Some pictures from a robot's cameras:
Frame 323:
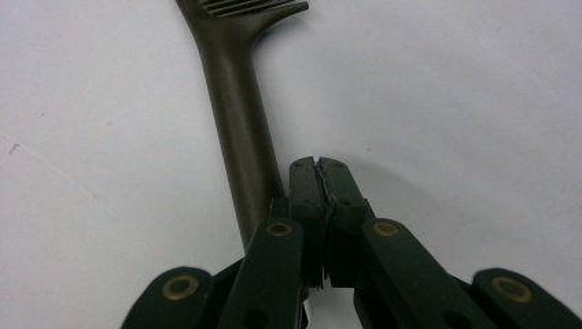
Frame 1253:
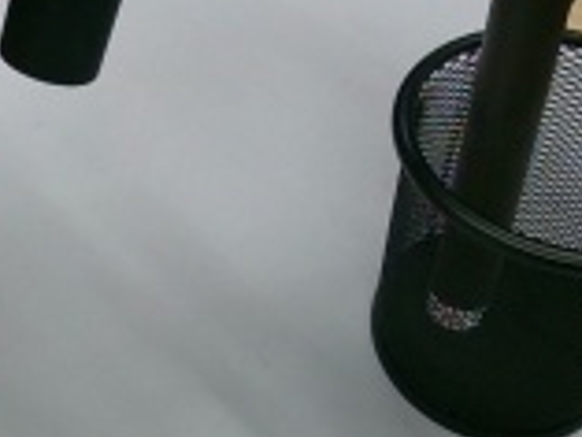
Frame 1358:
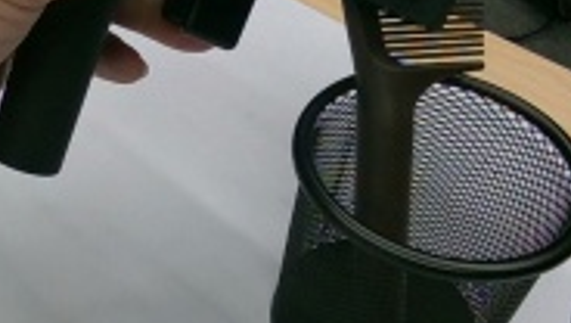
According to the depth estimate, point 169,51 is 40.7 cm from the camera.
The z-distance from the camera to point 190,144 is 35.1 cm.
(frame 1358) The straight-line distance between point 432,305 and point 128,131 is 20.1 cm.
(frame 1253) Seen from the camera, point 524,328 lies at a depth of 21.6 cm.
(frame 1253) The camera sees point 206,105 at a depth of 36.0 cm.
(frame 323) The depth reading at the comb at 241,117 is 10.9 cm.
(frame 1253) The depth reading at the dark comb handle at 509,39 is 19.7 cm.
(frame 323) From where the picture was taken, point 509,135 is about 11.8 cm away.
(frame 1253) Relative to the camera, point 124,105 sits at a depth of 35.8 cm.
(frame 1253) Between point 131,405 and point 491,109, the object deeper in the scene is point 131,405.
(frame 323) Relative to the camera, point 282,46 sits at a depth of 12.4 cm.
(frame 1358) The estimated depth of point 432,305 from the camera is 20.6 cm.
